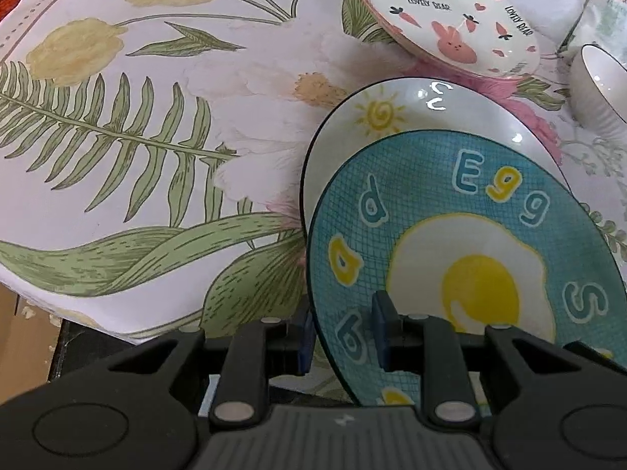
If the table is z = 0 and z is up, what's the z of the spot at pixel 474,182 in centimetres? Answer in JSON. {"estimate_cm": 4.2}
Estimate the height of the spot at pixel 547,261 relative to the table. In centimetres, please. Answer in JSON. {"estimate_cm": 4.4}
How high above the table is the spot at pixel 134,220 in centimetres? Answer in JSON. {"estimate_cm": 0.0}
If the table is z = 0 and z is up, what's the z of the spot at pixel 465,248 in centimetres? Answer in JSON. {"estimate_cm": 3.8}
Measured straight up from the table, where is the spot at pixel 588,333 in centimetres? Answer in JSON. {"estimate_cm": 5.8}
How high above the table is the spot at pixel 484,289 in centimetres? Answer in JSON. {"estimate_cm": 4.0}
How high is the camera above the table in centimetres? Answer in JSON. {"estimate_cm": 20.7}
